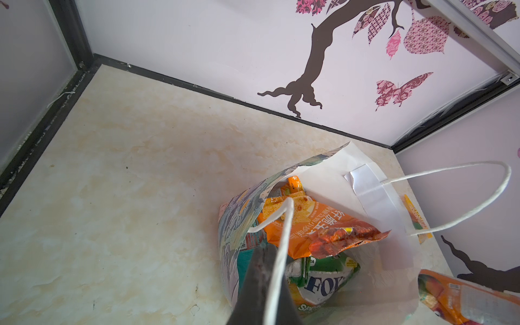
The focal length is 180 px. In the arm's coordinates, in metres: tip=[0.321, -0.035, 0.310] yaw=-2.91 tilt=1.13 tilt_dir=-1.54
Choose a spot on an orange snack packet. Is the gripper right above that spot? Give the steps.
Orange snack packet: pixel (325, 231)
Going straight down, the gripper lands at: (224, 274)
Offset right in the image ≈ 0.111 m
Offset up in the image ≈ 0.041 m
Image right, in the arm's axes = (cos(yaw), sin(yaw)) = (cos(-2.91), sin(-2.91)) = (-0.973, -0.230)
Image up, in the arm's axes = (-sin(yaw), cos(yaw)) = (0.230, -0.973)
Move = offset right · image right + offset up · image up = 0.111 · (-0.973, -0.230) + 0.041 · (0.230, -0.973) = (-0.099, -0.065) m
Target = tip + move = (0.321, -0.035) + (-0.099, -0.065) = (0.222, -0.100) m
Length of the move = √((-0.099)² + (-0.065)²) = 0.118 m
Lined up (within 0.02 m)? 0.118 ≥ 0.02, so no
